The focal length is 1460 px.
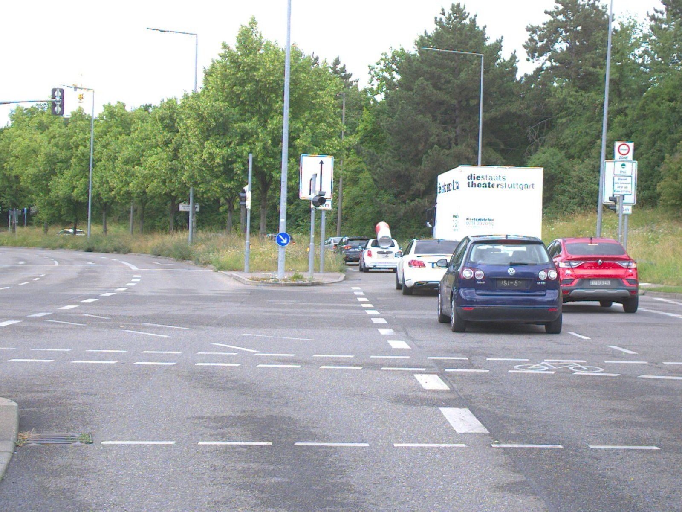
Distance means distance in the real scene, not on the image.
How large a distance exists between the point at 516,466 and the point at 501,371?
22.0 feet

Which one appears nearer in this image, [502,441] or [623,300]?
[502,441]

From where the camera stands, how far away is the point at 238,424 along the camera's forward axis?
36.8 feet

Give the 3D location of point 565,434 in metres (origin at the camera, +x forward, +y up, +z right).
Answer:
(11.09, -1.35, 1.70)

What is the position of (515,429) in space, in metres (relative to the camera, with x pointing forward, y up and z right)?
(11.23, -1.32, 1.34)

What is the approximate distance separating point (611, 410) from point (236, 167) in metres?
49.3

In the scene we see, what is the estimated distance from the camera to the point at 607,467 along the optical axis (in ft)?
31.1

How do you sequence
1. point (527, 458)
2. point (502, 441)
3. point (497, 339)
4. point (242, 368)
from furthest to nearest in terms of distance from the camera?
point (497, 339), point (242, 368), point (502, 441), point (527, 458)

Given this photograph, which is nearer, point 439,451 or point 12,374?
point 439,451

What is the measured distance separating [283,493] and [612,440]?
10.6ft

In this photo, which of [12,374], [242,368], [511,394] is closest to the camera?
[511,394]

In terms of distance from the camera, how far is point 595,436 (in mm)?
10999

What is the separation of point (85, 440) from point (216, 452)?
46.3 inches

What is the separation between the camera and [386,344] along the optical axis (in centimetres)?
2021

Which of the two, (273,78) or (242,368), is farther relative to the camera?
(273,78)

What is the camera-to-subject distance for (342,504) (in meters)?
8.18

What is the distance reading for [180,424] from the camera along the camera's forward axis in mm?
11301

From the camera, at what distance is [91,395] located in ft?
42.9

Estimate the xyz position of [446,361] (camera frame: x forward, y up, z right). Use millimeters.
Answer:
(17282, -1242, 1250)

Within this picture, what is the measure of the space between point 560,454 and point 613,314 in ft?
64.8

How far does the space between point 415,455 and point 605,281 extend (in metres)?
19.4

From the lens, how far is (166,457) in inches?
381

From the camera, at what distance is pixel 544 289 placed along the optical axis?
21.9 m
